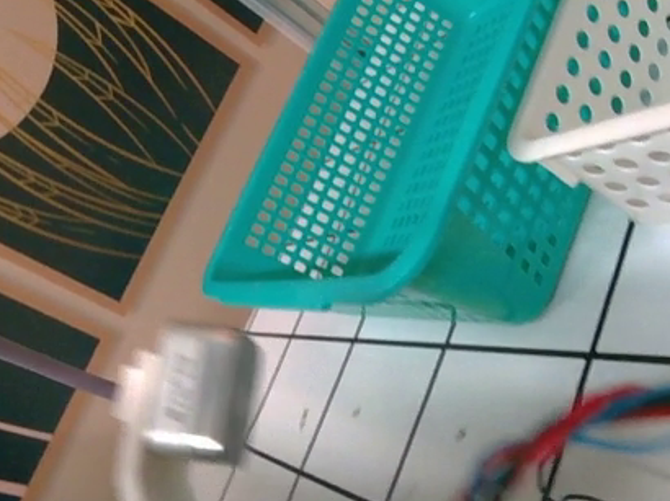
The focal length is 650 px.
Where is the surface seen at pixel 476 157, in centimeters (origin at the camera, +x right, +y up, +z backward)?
(5.9, 3.8, -27.8)

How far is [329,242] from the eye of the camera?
0.50 metres

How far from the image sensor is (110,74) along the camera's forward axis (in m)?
0.68

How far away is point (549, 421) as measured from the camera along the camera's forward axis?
28.9 centimetres

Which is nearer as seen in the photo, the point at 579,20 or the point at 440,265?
the point at 440,265

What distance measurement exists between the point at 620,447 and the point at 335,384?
0.23 m

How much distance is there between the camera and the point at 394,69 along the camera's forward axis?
0.54 meters

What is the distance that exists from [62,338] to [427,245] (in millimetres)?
496

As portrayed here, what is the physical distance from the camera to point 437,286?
282mm

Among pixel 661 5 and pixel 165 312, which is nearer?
pixel 661 5

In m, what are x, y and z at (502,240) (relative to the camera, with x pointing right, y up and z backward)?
(0.075, 0.004, -0.294)

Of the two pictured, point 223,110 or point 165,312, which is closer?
point 165,312

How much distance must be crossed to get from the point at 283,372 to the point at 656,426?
1.071 feet

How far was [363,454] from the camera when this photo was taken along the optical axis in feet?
1.26

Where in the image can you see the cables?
[634, 400]

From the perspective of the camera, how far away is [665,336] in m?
0.27

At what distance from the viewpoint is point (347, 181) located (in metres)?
0.51

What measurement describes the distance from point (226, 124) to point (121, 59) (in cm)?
12.9
